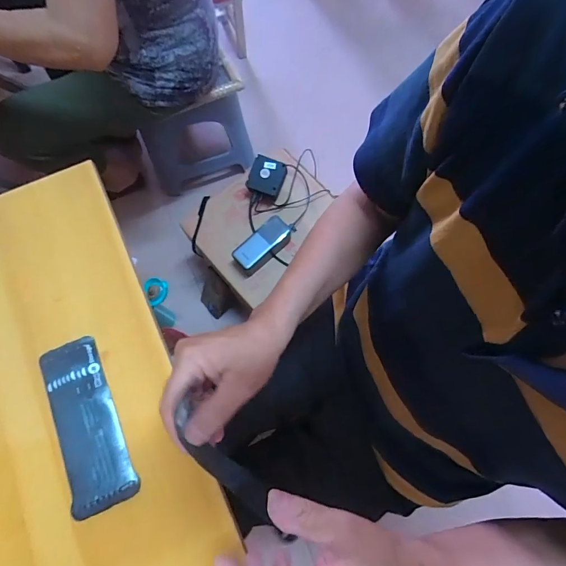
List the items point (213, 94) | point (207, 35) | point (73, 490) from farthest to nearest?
point (213, 94) → point (207, 35) → point (73, 490)

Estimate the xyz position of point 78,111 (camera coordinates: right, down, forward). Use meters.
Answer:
(-0.393, -0.330, 0.680)

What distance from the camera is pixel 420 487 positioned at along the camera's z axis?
476 millimetres

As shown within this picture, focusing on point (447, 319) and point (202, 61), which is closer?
point (447, 319)

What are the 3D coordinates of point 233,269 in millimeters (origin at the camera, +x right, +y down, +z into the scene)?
(-107, -29, 775)

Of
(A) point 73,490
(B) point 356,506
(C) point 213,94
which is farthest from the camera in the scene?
(C) point 213,94

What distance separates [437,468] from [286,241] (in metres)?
0.498

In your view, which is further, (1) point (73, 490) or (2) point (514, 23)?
(1) point (73, 490)

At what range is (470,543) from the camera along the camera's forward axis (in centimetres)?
29.0

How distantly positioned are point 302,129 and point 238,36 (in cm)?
78.0

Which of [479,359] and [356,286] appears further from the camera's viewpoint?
[356,286]

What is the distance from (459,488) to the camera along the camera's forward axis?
46.2 cm

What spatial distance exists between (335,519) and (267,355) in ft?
0.437

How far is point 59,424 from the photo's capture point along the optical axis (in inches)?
17.32

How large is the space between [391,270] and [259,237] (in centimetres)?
41.6

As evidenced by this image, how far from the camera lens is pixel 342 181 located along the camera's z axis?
7.522 feet

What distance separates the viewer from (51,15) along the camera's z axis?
0.430m

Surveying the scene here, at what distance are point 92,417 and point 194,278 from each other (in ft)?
1.988

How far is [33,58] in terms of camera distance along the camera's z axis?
479mm

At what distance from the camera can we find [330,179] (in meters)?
2.271

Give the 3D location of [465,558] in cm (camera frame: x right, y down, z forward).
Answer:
(14.3, 21.7, 27.8)

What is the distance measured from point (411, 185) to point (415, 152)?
0.031 meters

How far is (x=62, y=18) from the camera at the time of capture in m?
0.434
